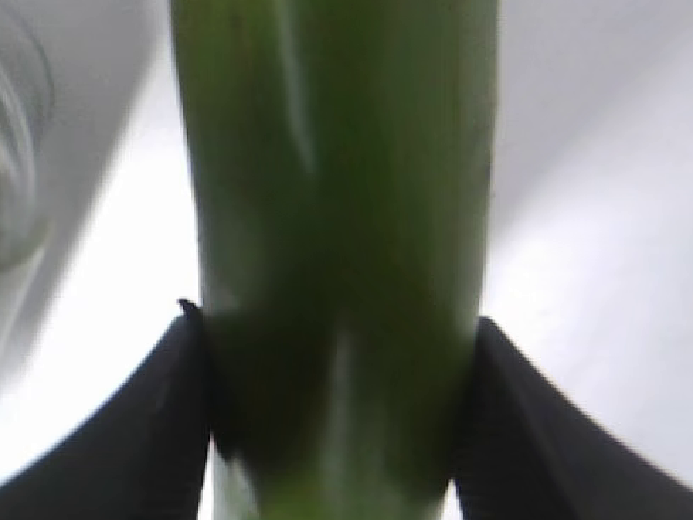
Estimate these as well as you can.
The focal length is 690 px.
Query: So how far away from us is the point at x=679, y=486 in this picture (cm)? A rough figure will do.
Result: ~7 cm.
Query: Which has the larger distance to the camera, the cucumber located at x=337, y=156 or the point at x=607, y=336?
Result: The point at x=607, y=336.
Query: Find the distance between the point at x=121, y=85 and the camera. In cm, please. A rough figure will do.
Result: ~15 cm.
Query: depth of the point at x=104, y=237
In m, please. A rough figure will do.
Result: ~0.17 m.
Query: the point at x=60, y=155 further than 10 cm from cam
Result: Yes.
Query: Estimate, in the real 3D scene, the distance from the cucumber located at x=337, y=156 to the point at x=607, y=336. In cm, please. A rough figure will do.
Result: ~12 cm.
